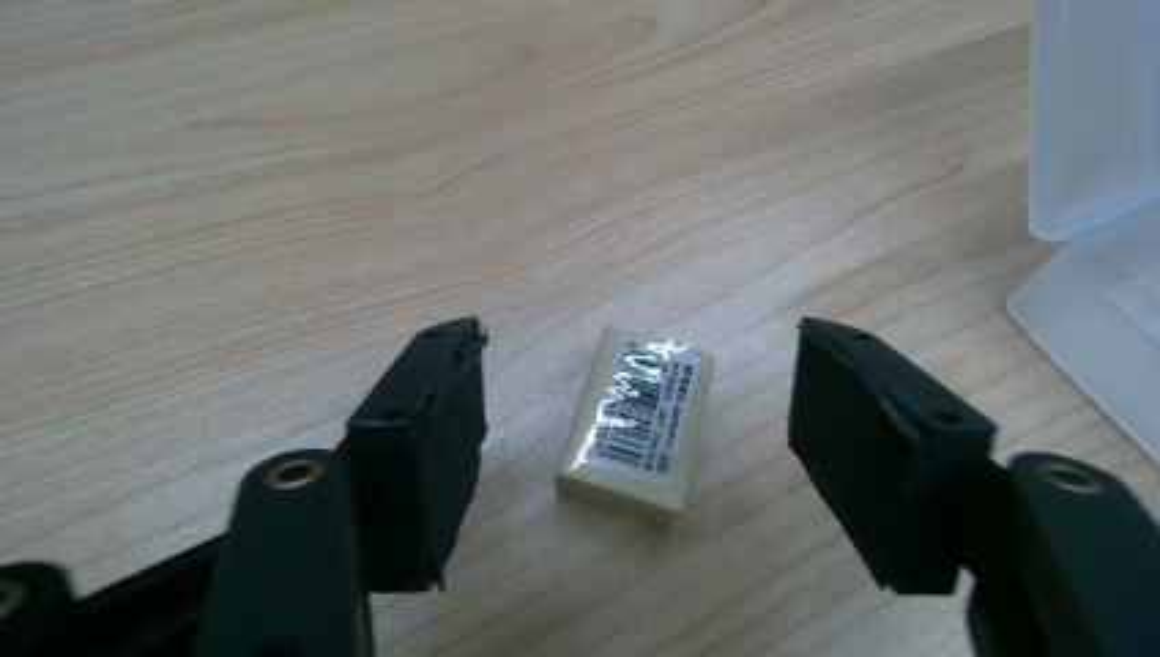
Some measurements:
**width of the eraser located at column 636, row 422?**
2.2 centimetres

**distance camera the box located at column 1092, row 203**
13.1 centimetres

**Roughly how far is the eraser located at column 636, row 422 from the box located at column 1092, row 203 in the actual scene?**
11.5 centimetres

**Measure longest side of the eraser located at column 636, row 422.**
3.3 centimetres

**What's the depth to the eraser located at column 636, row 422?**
10.8 centimetres

